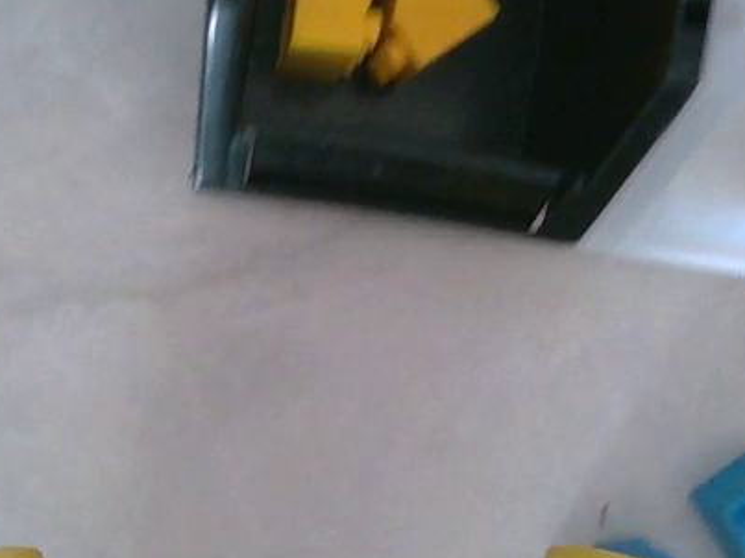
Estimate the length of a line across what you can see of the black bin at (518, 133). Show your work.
Physical size: about 11.9 cm
Edges: (210, 15), (701, 57)
Apparent size = sqrt((701 - 210)^2 + (57 - 15)^2) = 493 px
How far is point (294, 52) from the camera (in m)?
0.20
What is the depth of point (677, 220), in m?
0.22
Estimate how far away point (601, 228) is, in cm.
21.8
